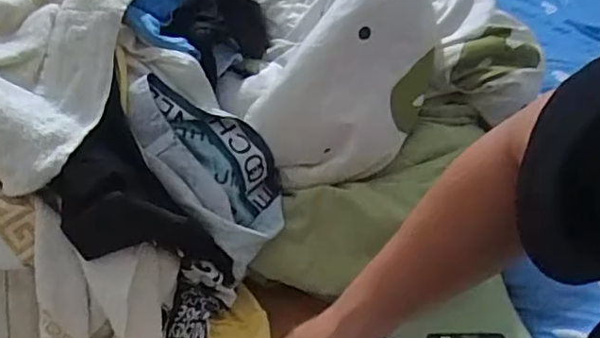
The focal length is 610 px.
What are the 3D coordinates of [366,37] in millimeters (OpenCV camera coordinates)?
(67, -138, 655)

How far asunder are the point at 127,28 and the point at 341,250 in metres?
0.32

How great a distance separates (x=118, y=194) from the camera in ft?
1.81

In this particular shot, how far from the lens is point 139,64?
2.076 feet

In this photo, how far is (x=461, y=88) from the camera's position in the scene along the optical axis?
2.481ft

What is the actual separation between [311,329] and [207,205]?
170 mm

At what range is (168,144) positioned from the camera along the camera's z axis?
0.60 metres

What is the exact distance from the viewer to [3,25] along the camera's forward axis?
61.9 centimetres

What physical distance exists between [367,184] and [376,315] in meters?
0.22

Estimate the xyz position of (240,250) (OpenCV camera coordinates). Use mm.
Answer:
(-61, 82, 609)

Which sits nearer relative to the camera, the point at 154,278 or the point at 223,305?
the point at 154,278

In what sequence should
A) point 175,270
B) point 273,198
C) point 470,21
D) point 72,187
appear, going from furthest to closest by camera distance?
1. point 470,21
2. point 273,198
3. point 175,270
4. point 72,187

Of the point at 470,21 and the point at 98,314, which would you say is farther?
the point at 470,21

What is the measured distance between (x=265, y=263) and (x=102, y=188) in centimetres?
20.1

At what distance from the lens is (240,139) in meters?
0.63

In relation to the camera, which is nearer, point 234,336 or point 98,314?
point 98,314

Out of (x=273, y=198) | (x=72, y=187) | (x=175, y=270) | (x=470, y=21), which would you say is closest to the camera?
(x=72, y=187)

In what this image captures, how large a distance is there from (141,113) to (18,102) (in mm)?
121

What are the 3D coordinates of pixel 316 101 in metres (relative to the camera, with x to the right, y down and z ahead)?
(0.016, -0.072, 0.657)

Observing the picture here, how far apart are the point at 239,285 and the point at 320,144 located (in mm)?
181

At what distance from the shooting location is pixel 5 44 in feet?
1.98

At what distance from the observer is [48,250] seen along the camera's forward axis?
540 millimetres

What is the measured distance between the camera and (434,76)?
0.76 m
